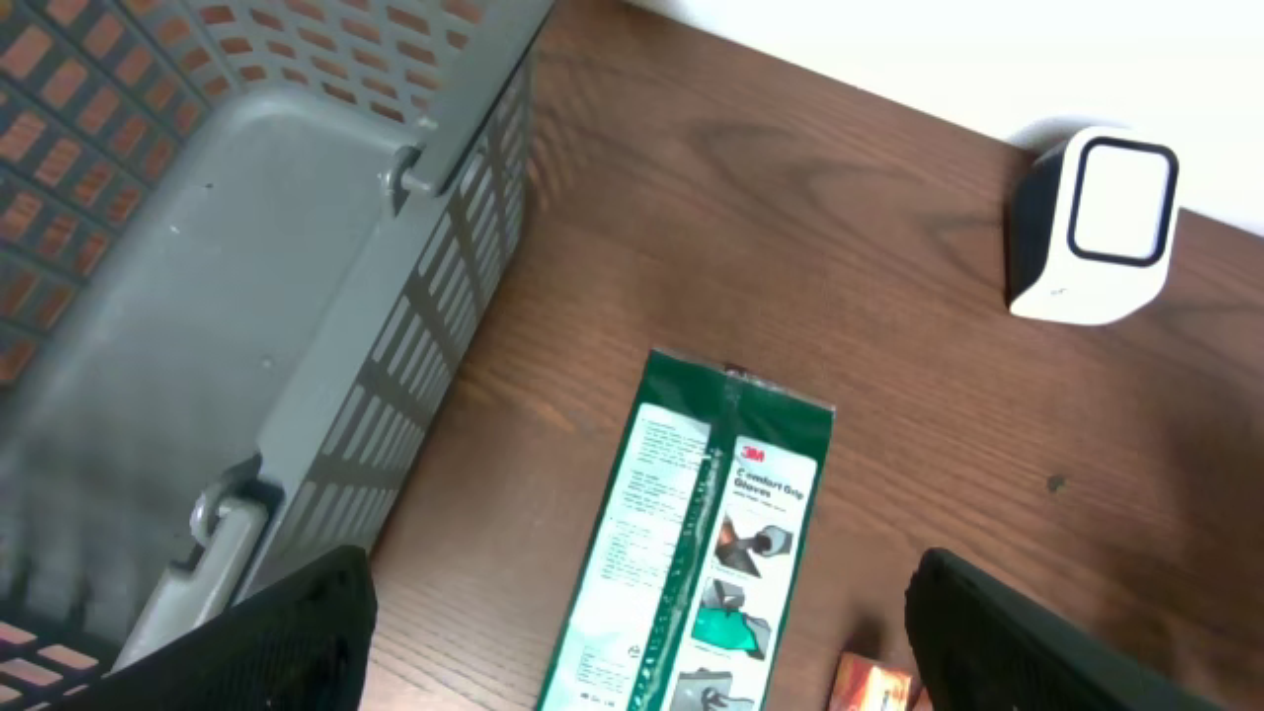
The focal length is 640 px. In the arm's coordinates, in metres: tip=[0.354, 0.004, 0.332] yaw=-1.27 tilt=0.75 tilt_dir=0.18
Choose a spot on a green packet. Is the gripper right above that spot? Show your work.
Green packet: at (674, 629)
Where the gripper would land: (573, 550)
Gap right in the image ~ 0.065 m
Gap up in the image ~ -0.046 m
Image right, in the arm's axes = (cos(yaw), sin(yaw)) = (cos(-1.27), sin(-1.27)) = (0.296, -0.955)
Image up, in the arm's axes = (-sin(yaw), cos(yaw)) = (0.955, 0.296)
Move = gap right * image right + gap up * image up = 0.065 * (0.296, -0.955) + (-0.046) * (0.955, 0.296) = (-0.025, -0.076) m
New position = tip + move = (0.354, 0.004) + (-0.025, -0.076) = (0.329, -0.072) m
Length of the move = sqrt((-0.025)**2 + (-0.076)**2) = 0.080 m
Lined up (within 0.02 m)? 0.080 >= 0.02, so no
